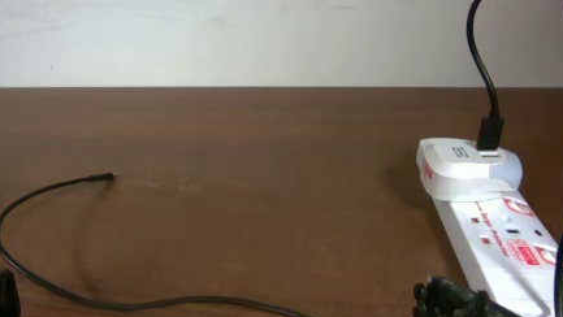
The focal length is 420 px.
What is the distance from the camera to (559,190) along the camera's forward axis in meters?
0.426

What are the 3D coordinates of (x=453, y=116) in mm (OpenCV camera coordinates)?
(211, -53, 555)

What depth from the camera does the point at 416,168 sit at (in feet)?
1.485

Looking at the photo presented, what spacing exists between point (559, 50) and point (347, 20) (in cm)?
28.2

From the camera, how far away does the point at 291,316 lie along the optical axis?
0.293 metres

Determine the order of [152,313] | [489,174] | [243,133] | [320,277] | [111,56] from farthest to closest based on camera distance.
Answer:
[111,56], [243,133], [489,174], [320,277], [152,313]

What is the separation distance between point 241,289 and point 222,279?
0.016 metres

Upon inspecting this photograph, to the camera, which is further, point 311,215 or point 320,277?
point 311,215

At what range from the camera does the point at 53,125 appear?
1.688 ft

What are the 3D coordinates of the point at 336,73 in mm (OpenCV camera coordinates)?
(76, -123, 618)

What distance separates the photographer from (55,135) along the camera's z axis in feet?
1.624

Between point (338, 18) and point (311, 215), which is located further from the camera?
point (338, 18)

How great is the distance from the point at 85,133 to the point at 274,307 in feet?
1.117

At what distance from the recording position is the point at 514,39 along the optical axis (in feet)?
1.954

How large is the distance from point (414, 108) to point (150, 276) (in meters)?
0.403

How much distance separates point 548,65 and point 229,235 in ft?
1.687

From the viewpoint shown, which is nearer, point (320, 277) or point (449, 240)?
point (320, 277)

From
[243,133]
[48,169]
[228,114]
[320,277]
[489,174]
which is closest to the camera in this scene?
[320,277]

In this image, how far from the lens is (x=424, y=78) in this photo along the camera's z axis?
2.047 ft

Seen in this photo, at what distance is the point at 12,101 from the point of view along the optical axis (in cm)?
57.5

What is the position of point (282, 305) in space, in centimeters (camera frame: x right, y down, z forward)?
(0.0, 10.2, 30.1)

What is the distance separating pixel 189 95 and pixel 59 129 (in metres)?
0.184

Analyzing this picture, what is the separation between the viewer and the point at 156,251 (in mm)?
339
